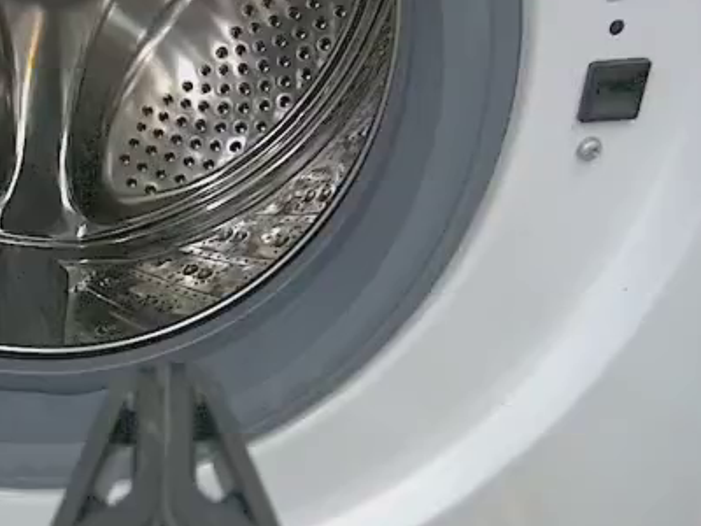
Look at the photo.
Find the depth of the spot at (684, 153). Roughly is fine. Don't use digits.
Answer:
three hundred forty-four millimetres
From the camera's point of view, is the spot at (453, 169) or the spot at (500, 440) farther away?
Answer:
the spot at (500, 440)
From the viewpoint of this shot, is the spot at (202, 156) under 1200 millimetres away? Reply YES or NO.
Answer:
YES
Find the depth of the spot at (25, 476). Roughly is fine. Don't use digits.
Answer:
three hundred fifty-eight millimetres
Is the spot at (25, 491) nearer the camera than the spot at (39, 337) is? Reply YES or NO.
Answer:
YES
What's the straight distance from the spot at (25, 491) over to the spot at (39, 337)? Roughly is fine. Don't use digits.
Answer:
one hundred seven millimetres
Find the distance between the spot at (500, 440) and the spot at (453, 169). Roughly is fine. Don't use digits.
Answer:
one hundred thirty-two millimetres
